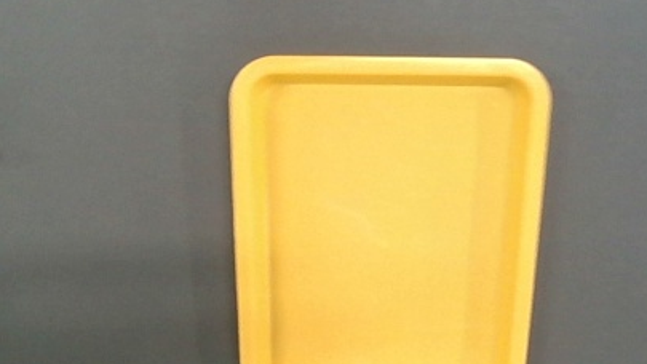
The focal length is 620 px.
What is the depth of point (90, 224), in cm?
57.8
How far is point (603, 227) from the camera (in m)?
0.560
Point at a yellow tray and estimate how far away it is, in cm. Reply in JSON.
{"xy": [390, 67], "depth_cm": 50.5}
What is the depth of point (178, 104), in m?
0.545
